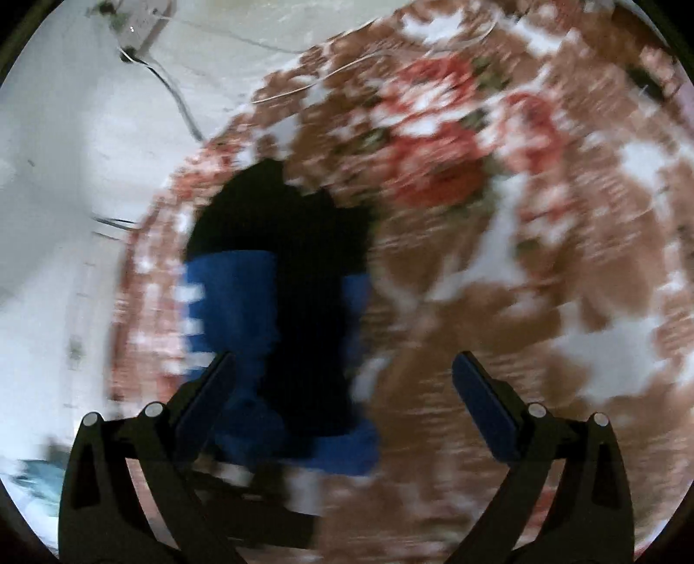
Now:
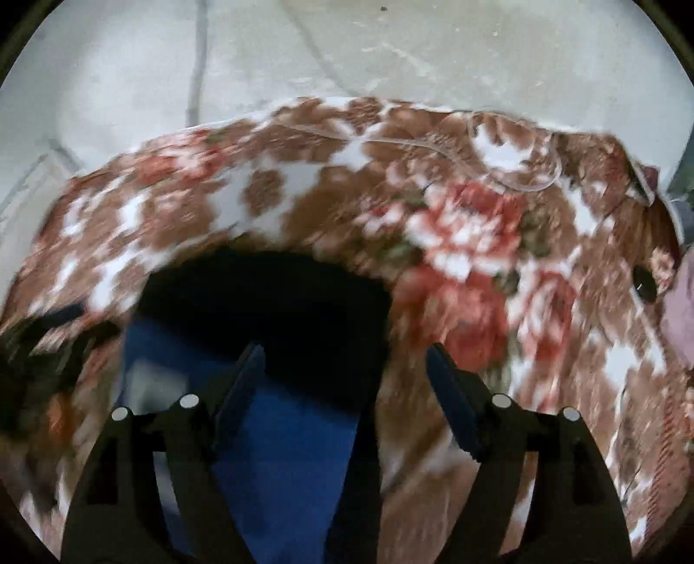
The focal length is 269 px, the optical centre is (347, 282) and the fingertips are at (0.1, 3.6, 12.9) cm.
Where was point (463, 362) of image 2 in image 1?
[447, 194]
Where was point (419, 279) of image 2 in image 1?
[392, 150]
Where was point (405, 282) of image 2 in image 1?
[381, 157]
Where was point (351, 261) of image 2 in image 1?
[336, 163]
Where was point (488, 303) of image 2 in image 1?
[460, 141]
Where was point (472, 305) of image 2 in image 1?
[445, 148]
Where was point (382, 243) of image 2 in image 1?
[356, 140]
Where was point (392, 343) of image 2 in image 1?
[380, 203]
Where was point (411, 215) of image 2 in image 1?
[372, 109]
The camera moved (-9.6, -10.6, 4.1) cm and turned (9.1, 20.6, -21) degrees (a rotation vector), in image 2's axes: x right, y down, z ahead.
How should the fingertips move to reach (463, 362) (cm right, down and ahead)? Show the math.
Match in image 1: (447, 194)
Lens distortion: significant, but it mostly cancels in the depth
Corrected for the turn = (447, 194) rotated by (-9.1, -20.6, 21) degrees = (361, 264)
Shift in x = 361 - 463 = -102 px
Pixels from centre = 361 - 347 = 14 px
Depth = (focal length * move right - pixels from centre * move ahead) / shift = (269 * (-9.6) - 14 * 4.1) / (-102) = (-2582.4 - 57.4) / (-102) = -2639.8 / (-102) = 25.9 cm
Right of the camera ~ 12.5 cm
Down from the camera ~ 8.6 cm
Offset = (right, down, depth) - fingertips = (12.5, 8.6, 25.9) - (0.1, 3.6, 12.9) = (12.4, 5.0, 13.0) cm
Between the fingers? no
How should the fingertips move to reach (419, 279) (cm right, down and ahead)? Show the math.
Match in image 1: (392, 150)
Lens distortion: too large to triangulate
Estimated depth ~ 30.8 cm
Right of the camera ~ 8.5 cm
Down from the camera ~ -0.3 cm
Offset = (right, down, depth) - fingertips = (8.5, -0.3, 30.8) - (0.1, 3.6, 12.9) = (8.4, -3.9, 17.9) cm
Between the fingers? no
